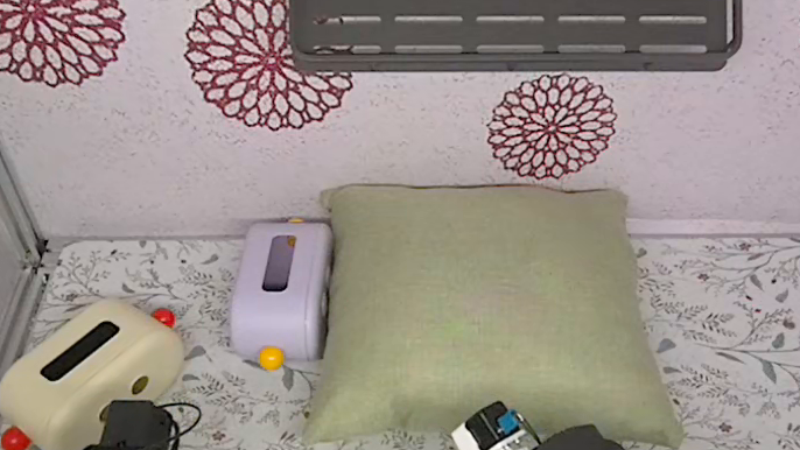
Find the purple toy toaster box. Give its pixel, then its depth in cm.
(285, 276), 106.1 cm
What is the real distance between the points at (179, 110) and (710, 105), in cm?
68.9
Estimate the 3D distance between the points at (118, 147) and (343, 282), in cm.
35.9
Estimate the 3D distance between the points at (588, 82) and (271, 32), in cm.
40.2
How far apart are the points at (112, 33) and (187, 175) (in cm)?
22.3
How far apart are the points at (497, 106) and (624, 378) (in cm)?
39.9
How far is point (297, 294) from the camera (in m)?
1.047
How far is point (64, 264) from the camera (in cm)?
122.1
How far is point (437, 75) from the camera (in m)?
1.086
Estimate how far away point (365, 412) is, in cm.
95.0
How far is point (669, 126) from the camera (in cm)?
116.2
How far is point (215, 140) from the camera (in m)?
1.151
